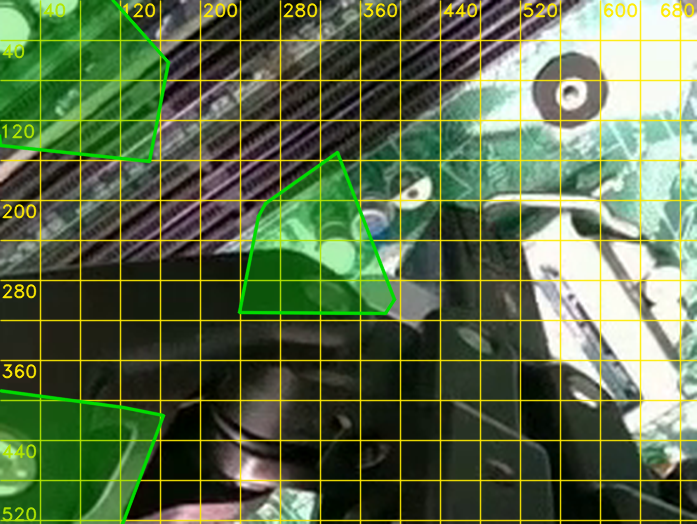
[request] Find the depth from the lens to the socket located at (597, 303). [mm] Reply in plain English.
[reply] Roughly 166 mm.
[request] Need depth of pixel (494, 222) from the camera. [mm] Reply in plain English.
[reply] The depth is 163 mm.
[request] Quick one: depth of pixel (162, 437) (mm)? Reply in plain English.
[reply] Roughly 109 mm from the viewpoint.
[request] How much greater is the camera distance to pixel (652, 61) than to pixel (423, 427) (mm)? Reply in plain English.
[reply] 56 mm farther.
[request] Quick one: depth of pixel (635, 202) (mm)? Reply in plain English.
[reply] 163 mm from the camera.
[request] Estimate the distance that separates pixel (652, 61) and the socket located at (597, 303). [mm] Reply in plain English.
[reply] Somewhere around 40 mm.
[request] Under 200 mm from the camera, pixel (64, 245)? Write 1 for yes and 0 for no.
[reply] 1
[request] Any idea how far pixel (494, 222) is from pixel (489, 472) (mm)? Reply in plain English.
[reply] Somewhere around 76 mm.
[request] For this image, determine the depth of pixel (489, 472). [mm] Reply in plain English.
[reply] Roughly 92 mm.
